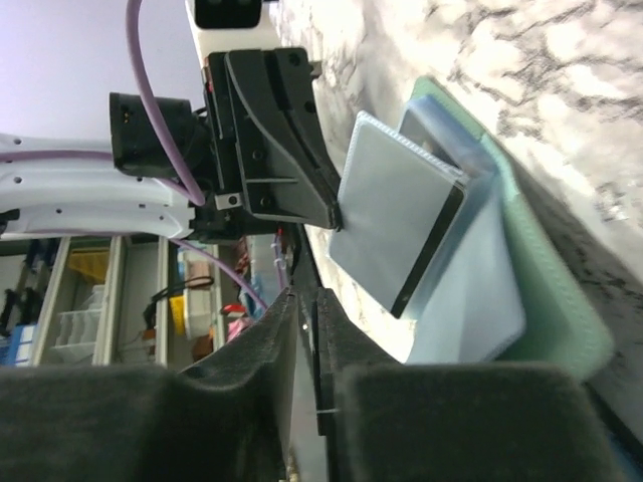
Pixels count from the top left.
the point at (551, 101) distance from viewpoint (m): 0.130
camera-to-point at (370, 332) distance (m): 0.308
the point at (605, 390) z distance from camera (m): 0.120
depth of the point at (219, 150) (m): 0.253
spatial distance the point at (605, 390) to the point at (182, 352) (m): 2.629
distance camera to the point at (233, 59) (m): 0.226
